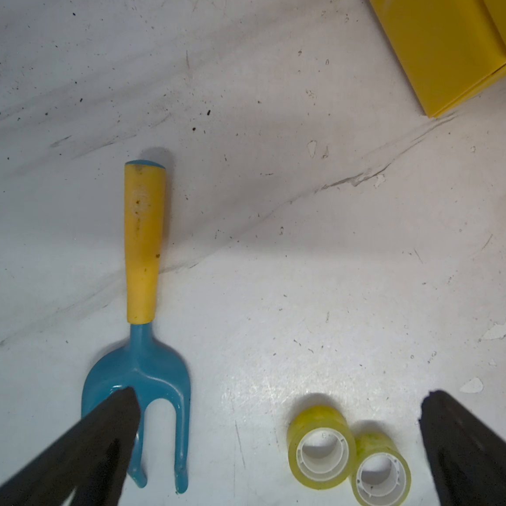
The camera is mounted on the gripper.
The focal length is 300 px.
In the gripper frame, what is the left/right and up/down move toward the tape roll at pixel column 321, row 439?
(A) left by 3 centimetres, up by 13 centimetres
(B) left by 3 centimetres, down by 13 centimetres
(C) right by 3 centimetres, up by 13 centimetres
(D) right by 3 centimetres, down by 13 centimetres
(D)
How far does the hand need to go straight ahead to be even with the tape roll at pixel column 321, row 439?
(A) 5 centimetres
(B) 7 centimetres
(B)
